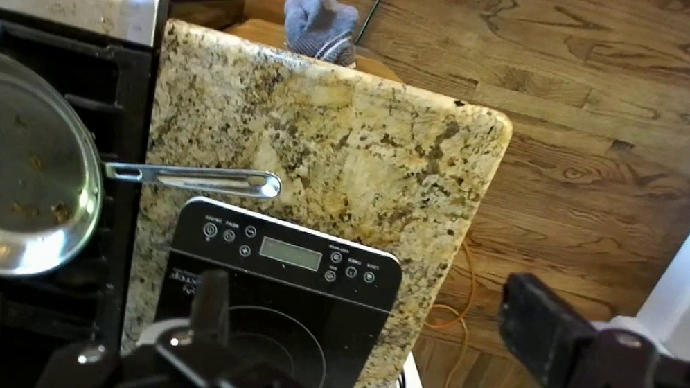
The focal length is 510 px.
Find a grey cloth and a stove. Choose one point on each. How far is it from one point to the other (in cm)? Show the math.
Grey cloth: at (326, 43), depth: about 65.8 cm
Stove: at (314, 283), depth: about 64.6 cm
Gap in the image plane: about 30.9 cm
Depth gap = 65.8 - 64.6 = 1.2 cm
Distance = sqrt(gap in the image plane^2 + depth gap^2) = sqrt(30.9^2 + 1.2^2) = 30.9 cm
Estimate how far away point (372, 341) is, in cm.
67.9
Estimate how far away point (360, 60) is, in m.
0.996
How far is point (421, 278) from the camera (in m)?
0.704
